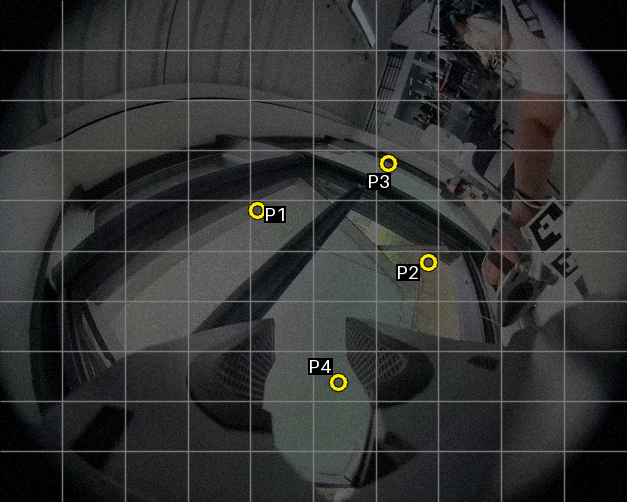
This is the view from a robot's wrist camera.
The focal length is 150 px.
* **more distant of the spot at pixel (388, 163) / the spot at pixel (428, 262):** the spot at pixel (388, 163)
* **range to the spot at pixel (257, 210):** 47.4 centimetres
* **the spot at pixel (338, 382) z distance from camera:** 30.9 centimetres
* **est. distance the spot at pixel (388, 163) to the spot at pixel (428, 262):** 173.0 centimetres
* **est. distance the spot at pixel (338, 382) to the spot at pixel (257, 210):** 57.2 centimetres
